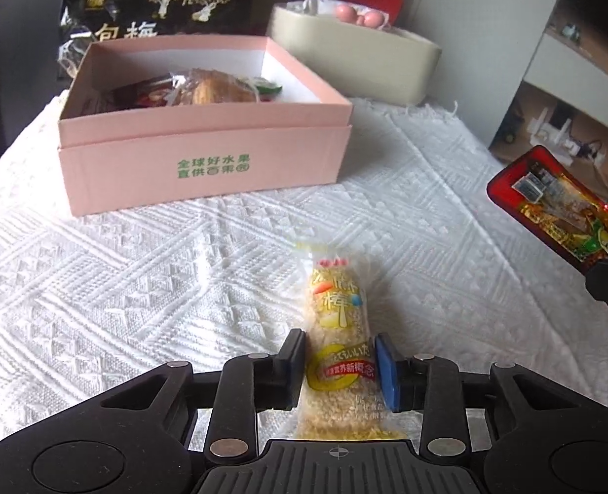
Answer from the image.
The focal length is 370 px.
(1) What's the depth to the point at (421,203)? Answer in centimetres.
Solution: ~29.9cm.
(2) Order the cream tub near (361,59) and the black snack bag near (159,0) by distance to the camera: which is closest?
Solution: The black snack bag.
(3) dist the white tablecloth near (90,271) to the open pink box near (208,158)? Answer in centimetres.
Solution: ~10.1cm.
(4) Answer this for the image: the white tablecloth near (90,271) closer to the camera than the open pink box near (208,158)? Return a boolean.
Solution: True
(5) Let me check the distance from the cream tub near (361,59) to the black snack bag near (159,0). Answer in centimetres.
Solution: ~26.2cm.
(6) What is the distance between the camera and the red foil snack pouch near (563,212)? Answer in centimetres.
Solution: ~13.2cm.
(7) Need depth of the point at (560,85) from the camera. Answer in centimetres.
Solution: ~99.5cm.
